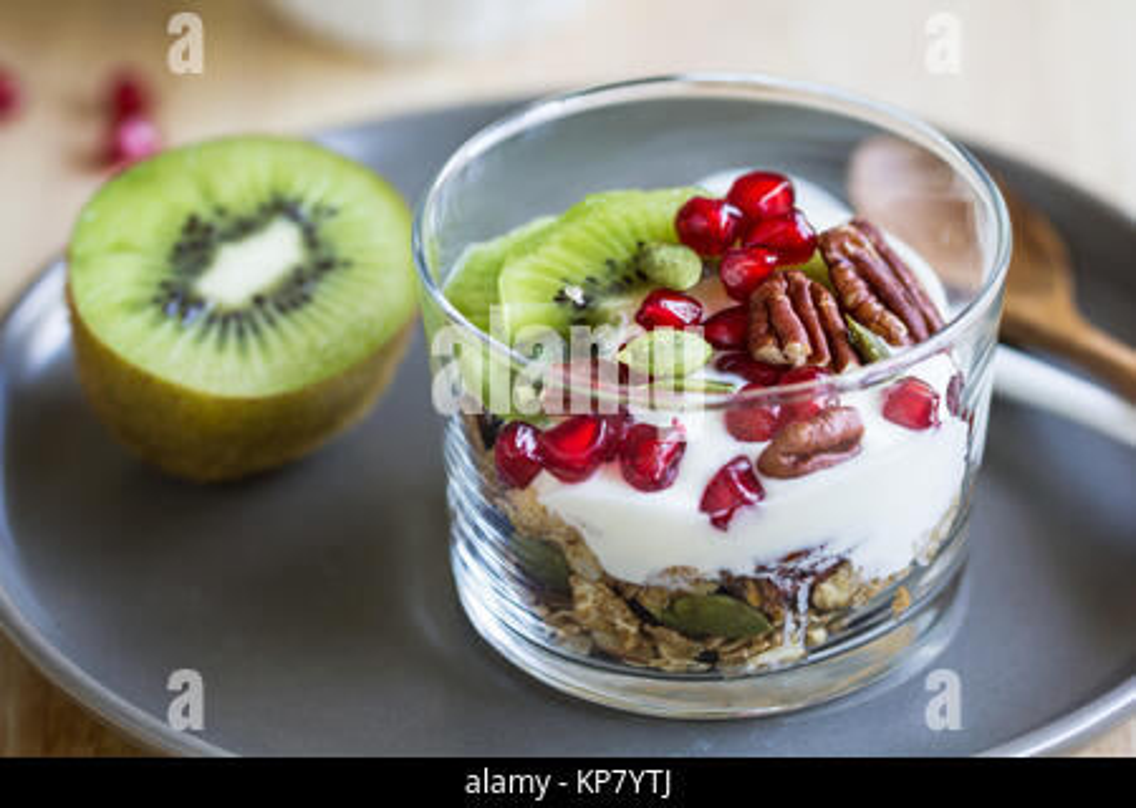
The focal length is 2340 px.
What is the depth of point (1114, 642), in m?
0.340
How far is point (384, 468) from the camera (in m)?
0.384
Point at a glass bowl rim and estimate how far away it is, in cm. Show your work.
Pixel: (740, 87)
Endpoints: (443, 167), (1008, 243)
Apparent size = sqrt((1008 - 443)**2 + (243 - 167)**2) = 570 px
True size ~ 8.9 cm
Distance = focal length * true size / apparent size = 2340 * 8.9 / 570 = 36.5 cm
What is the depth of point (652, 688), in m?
0.330
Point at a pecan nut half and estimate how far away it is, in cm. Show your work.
Pixel: (877, 284)
Endpoints: (831, 231), (922, 339)
Apparent size = sqrt((922 - 831)**2 + (339 - 231)**2) = 141 px
True size ~ 2.0 cm
Distance = focal length * true size / apparent size = 2340 * 2.0 / 141 = 33.2 cm
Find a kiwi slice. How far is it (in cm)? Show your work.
Pixel: (238, 301)
Endpoints: (92, 402), (397, 193)
Apparent size = sqrt((397 - 92)**2 + (402 - 193)**2) = 370 px
True size ~ 6.0 cm
Distance = focal length * true size / apparent size = 2340 * 6.0 / 370 = 37.9 cm
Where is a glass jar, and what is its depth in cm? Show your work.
Pixel: (809, 531)
Endpoints: (698, 713), (738, 77)
Apparent size = sqrt((738 - 698)**2 + (713 - 77)**2) = 637 px
True size ~ 9.0 cm
Distance = focal length * true size / apparent size = 2340 * 9.0 / 637 = 33.1 cm
